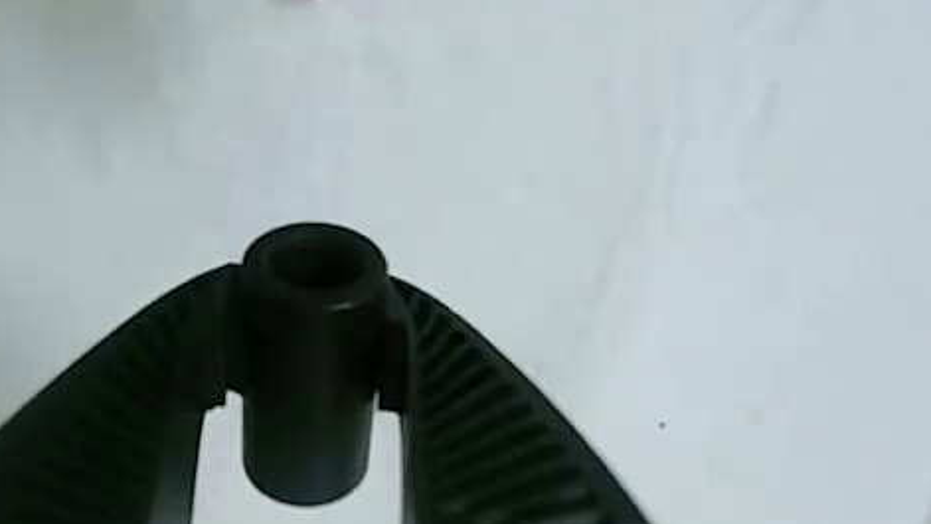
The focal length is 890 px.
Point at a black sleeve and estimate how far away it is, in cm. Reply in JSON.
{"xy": [313, 380], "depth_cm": 12.7}
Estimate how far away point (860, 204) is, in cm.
22.9
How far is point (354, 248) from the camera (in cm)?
13.7
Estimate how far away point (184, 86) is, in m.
0.207
